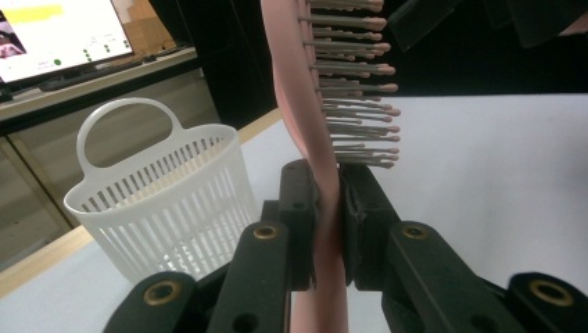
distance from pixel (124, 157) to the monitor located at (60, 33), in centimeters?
about 63.5 centimeters
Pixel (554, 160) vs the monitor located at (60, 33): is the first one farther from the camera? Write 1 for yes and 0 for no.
0
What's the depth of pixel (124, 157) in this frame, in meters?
about 1.391 meters
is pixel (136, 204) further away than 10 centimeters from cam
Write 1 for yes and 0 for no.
1
